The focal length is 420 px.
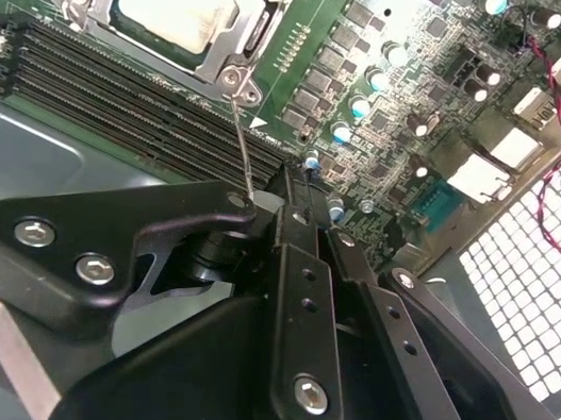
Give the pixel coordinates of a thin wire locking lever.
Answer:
(242, 138)

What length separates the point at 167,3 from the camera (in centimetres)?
16.7

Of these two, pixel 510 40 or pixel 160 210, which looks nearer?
pixel 160 210

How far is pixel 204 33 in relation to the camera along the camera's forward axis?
17.4cm

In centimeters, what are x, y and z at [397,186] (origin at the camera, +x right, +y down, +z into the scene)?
(6.1, -1.2, 22.1)

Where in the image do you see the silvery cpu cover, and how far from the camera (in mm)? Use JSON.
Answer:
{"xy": [237, 38], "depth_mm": 176}

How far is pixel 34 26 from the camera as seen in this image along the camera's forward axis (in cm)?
17.5

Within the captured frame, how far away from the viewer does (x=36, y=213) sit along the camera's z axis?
2.87 inches

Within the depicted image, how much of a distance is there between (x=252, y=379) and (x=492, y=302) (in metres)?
0.137

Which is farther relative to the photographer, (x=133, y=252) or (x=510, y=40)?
(x=510, y=40)

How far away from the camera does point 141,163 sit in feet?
0.701

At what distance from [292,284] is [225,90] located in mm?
129

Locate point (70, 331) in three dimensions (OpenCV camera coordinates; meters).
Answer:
(-0.033, 0.019, 0.066)

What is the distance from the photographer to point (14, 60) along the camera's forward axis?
7.06 inches

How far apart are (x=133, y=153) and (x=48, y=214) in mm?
143

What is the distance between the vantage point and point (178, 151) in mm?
210

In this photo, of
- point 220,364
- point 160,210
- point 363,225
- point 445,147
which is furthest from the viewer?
point 363,225

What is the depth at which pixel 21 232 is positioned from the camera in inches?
2.66

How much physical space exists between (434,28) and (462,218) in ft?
0.290
